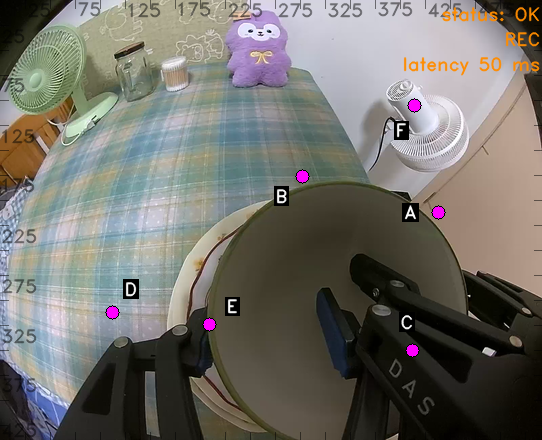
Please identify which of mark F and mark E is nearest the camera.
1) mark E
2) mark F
1
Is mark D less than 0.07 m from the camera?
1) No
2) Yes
1
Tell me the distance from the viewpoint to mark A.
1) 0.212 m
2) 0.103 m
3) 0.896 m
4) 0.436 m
3
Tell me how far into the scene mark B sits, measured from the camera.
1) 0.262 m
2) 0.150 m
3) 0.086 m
1
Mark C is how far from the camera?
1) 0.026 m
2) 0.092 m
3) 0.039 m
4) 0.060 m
3
